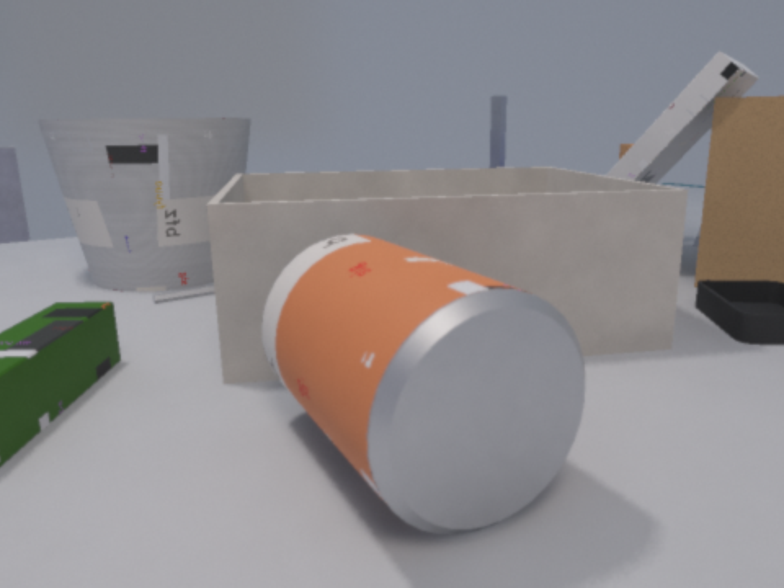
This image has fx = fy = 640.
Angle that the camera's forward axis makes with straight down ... 75°
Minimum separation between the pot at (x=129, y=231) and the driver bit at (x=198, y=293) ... 1.0 in
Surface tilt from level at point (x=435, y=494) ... 90°
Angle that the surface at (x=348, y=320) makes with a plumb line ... 40°
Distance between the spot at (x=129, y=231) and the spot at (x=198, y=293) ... 2.5 in
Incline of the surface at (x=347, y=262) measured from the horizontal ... 23°
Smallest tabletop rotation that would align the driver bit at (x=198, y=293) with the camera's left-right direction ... 34°
